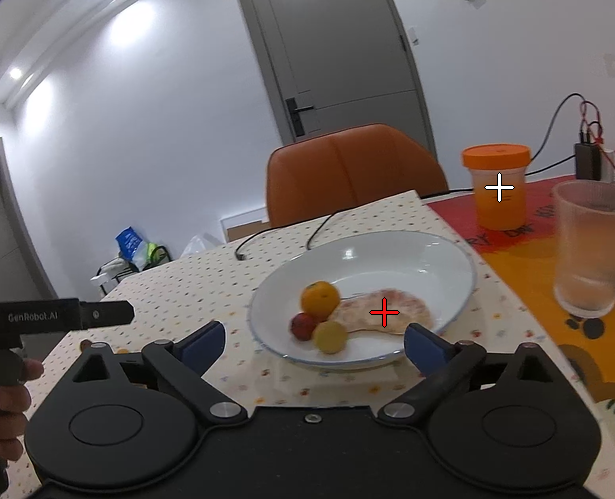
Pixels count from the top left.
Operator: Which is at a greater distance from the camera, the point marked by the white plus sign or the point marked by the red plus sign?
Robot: the point marked by the white plus sign
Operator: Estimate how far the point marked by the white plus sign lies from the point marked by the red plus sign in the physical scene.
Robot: 240mm
